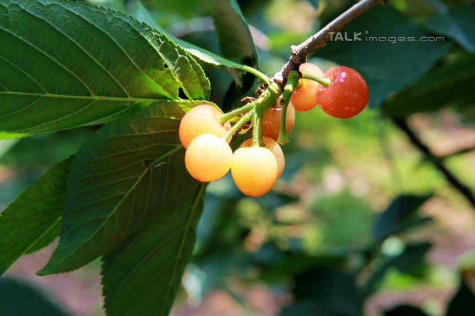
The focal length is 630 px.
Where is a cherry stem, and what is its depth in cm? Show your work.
Pixel: (285, 104)
Edge pixels: (280, 143), (293, 71)
Span in the image = sqrt((293 - 280)**2 + (143 - 71)**2) = 73 px
Actual span ~ 2.7 cm
Distance = focal length * actual span / span in the image = 630 * 2.7 / 73 = 23.3 cm
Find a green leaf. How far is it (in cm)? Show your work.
Pixel: (122, 184)
Edge pixels: (52, 273), (184, 101)
Span in the image = sqrt((184 - 52)**2 + (273 - 101)**2) = 217 px
Actual span ~ 8.5 cm
Distance = focal length * actual span / span in the image = 630 * 8.5 / 217 = 24.7 cm
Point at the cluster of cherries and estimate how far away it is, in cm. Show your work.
Pixel: (268, 156)
Edge pixels: (188, 169), (363, 80)
Span in the image = sqrt((363 - 188)**2 + (169 - 80)**2) = 196 px
Actual span ~ 7.2 cm
Distance = focal length * actual span / span in the image = 630 * 7.2 / 196 = 23.1 cm
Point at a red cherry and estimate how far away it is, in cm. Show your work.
Pixel: (343, 93)
Edge pixels: (334, 116), (352, 69)
Span in the image = sqrt((352 - 334)**2 + (116 - 69)**2) = 50 px
Actual span ~ 1.9 cm
Distance = focal length * actual span / span in the image = 630 * 1.9 / 50 = 23.9 cm
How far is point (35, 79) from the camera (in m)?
0.232
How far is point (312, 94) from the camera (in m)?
0.257
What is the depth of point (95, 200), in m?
0.248
